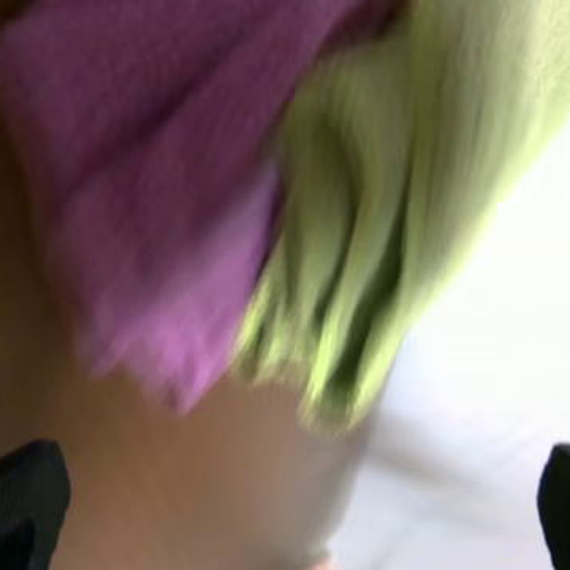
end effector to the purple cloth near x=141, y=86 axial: 4.5 centimeters
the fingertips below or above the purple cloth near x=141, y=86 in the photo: below
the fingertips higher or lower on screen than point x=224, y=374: lower
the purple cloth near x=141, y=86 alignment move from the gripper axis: 3.2 centimeters to the left, 6.3 centimeters up
